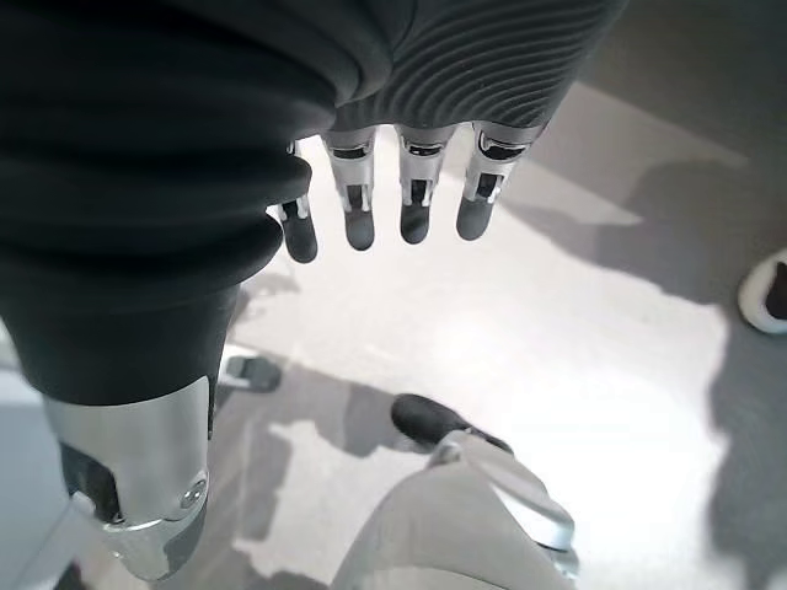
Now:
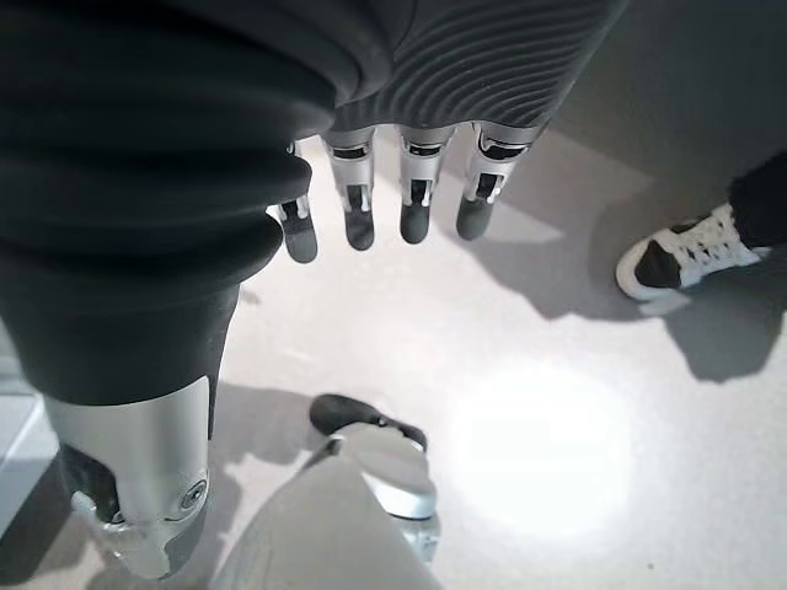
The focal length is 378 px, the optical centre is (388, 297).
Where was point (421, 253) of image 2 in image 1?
[514, 253]
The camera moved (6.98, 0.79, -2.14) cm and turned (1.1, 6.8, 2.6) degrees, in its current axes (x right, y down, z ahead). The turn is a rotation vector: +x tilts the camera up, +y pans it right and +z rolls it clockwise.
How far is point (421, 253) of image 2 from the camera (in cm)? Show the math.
In image 1: (514, 253)
Lens distortion: small
With the camera's turn undone = (514, 253) rotated by (-1.1, -6.8, -2.6) degrees = (464, 257)
Parallax in x = 464 - 421 = 43 px
Pixels from centre = 464 - 388 = 76 px
Depth = (focal length * move right - pixels from centre * move ahead) / parallax = (378 * 6.98 - 76 * (-2.14)) / 43 = (2638.44 - (-162.64)) / 43 = 2801.08 / 43 = 65.1 cm
